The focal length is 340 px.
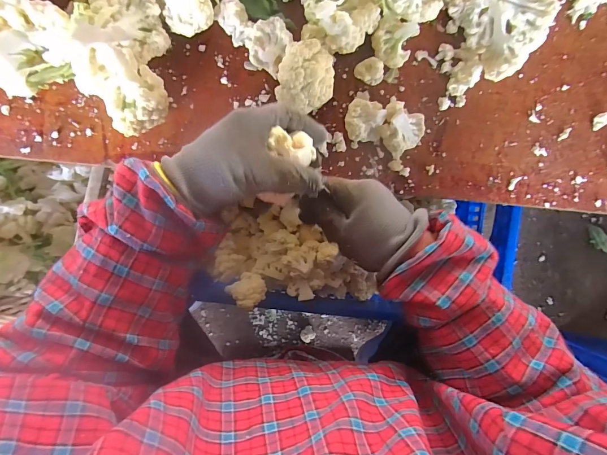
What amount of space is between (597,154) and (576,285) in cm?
57.7

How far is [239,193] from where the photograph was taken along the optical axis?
255 mm

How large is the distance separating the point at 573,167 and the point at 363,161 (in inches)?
10.88

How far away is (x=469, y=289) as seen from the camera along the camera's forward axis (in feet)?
0.844

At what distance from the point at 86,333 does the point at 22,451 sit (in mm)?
77

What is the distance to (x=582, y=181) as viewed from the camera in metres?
0.431

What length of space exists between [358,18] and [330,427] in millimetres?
382

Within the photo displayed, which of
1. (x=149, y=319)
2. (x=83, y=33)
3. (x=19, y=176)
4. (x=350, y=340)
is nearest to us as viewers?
(x=149, y=319)

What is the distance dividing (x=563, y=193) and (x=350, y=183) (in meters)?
0.330

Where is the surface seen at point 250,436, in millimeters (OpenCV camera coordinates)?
(-35, 139, 224)

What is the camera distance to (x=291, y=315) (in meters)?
0.784

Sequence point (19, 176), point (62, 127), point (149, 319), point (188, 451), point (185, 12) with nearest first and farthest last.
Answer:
point (188, 451) → point (149, 319) → point (185, 12) → point (62, 127) → point (19, 176)

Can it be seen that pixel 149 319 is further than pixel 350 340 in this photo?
No

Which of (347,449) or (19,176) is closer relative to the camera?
(347,449)

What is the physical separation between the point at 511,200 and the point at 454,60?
188 millimetres

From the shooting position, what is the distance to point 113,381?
0.252m

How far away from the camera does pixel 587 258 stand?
85.0 cm

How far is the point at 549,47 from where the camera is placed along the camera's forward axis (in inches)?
16.65

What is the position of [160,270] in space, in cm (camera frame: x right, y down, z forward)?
(-10.9, 3.3, 25.6)

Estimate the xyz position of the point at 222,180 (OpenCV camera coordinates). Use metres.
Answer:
(-0.060, -0.034, 0.248)

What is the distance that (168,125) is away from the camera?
0.400 meters

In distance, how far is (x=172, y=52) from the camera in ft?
1.306

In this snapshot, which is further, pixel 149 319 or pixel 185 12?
pixel 185 12
